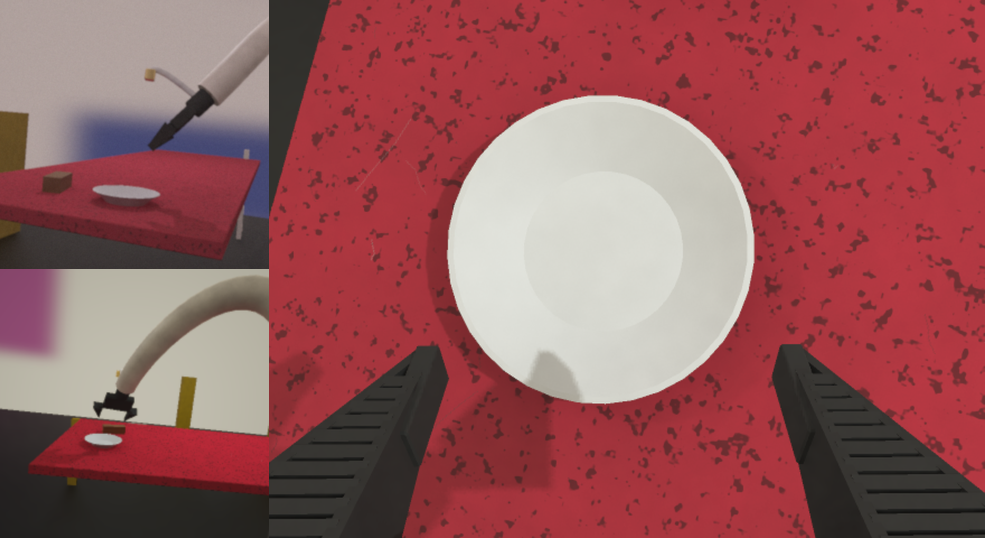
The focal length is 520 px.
Estimate the camera's range to the plate near (x=600, y=248). Measure in m. ~0.263m
Which one is less deep in the scene, pixel (x=745, y=142) or pixel (x=888, y=457)? Pixel (x=888, y=457)
What's the range from the camera to pixel (x=803, y=337)? Measure in m. ~0.256m
Estimate how far from the lens pixel (x=518, y=413) is. Measure in m. ~0.265m
